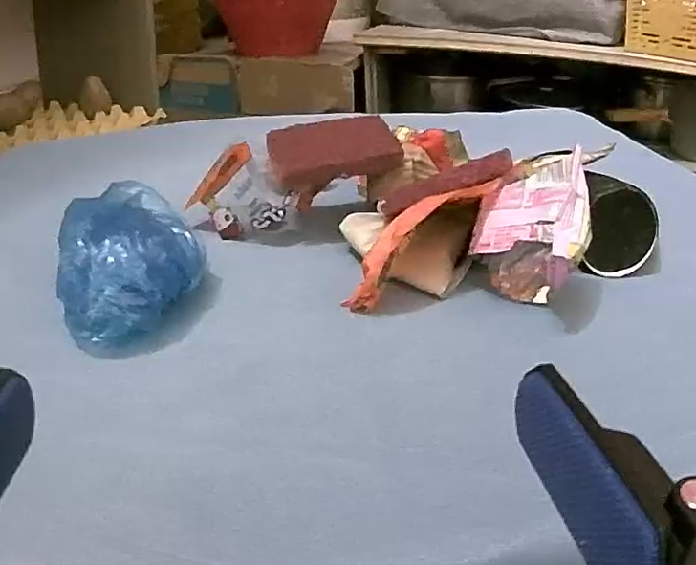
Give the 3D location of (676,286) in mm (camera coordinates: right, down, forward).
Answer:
(208, 9, 332)

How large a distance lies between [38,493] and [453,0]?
3.597ft

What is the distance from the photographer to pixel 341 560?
184mm

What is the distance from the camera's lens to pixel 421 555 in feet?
0.61

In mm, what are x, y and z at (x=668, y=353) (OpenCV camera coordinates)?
(168, 42, 275)

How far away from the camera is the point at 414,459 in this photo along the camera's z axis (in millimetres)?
225

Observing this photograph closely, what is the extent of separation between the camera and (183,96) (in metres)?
0.95

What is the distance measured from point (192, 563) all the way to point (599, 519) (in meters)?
0.14

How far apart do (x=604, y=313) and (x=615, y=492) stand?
255 mm

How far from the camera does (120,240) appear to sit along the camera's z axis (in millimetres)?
273

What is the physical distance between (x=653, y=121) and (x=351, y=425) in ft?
3.33

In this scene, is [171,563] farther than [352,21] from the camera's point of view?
No

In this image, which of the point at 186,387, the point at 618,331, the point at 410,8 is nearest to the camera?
the point at 186,387

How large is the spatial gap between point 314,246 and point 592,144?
36.5 cm

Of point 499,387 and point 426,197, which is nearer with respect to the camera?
point 499,387

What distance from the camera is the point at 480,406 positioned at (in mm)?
251

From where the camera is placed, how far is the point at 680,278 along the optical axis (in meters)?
0.34

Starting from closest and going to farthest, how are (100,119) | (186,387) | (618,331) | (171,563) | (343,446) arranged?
(171,563), (343,446), (186,387), (618,331), (100,119)

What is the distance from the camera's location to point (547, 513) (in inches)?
7.75

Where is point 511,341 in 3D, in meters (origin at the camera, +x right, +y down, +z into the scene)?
(0.084, 0.032, 0.294)

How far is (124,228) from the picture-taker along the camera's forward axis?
28.2 cm

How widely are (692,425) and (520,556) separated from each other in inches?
4.27

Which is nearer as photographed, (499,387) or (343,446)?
(343,446)
